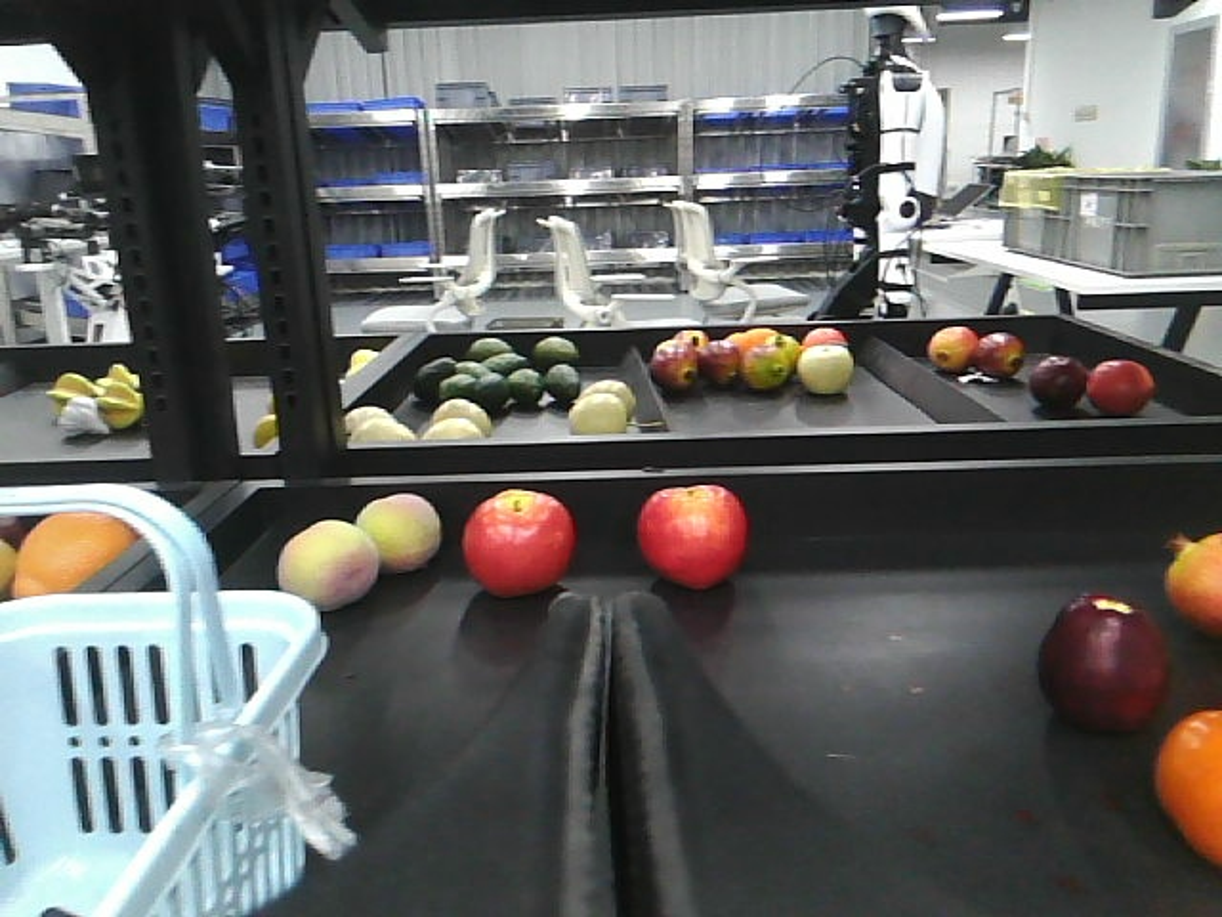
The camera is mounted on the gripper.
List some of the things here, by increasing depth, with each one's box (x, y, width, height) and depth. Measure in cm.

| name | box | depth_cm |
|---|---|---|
| orange fruit | [1155, 711, 67, 154] | 50.0 |
| light blue plastic basket | [0, 485, 325, 432] | 51.8 |
| dark red apple | [1039, 594, 131, 138] | 58.5 |
| red apple | [462, 489, 115, 109] | 79.6 |
| orange fruit | [11, 512, 126, 86] | 79.7 |
| red apple | [638, 483, 110, 107] | 80.4 |
| red apple | [1086, 359, 69, 57] | 125.6 |
| dark red apple | [1027, 355, 61, 56] | 131.1 |
| dark red apple | [649, 340, 50, 54] | 148.3 |
| red apple | [970, 332, 55, 46] | 149.1 |
| dark red apple | [697, 338, 44, 48] | 152.2 |
| red apple | [926, 325, 54, 48] | 155.5 |
| red apple | [802, 327, 48, 23] | 161.0 |
| gray plastic crate | [1052, 170, 170, 107] | 213.0 |

